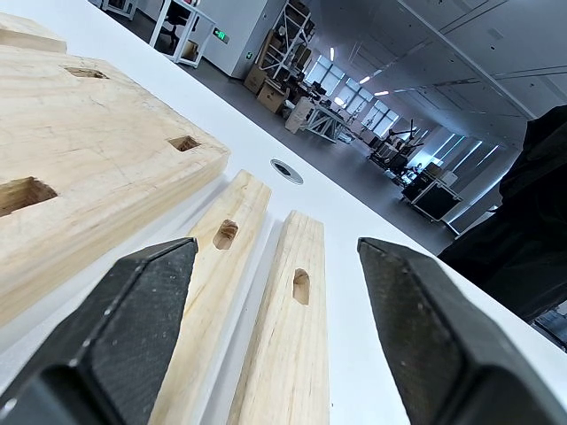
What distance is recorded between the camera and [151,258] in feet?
0.238

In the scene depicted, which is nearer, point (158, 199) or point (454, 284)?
point (454, 284)

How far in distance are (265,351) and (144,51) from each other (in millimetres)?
505

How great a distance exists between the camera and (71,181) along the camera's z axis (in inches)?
4.47

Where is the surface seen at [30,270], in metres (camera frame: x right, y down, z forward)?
(-0.078, 0.013, 0.084)

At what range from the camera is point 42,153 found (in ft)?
0.380

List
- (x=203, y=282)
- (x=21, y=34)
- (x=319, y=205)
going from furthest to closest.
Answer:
(x=319, y=205) > (x=21, y=34) > (x=203, y=282)

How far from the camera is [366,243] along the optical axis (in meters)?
0.096

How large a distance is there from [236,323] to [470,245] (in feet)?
3.604

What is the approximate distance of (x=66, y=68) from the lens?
191 mm

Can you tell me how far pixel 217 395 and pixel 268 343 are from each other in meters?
0.029

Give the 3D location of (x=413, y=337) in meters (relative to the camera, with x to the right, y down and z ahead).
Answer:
(0.032, 0.026, 0.064)

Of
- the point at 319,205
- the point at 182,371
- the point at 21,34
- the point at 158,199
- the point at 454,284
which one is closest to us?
the point at 454,284

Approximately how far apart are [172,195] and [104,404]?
0.131 meters

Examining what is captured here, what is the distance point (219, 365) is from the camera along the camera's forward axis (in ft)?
0.401

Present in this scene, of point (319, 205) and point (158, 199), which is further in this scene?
point (319, 205)

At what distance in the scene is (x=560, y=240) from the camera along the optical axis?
805mm

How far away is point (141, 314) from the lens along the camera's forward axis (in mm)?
64

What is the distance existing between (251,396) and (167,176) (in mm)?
123

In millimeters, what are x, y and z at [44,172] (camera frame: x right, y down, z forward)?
(-95, -24, 109)

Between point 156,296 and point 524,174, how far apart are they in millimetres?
1214

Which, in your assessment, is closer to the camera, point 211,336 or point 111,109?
point 211,336

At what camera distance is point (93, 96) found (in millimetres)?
178
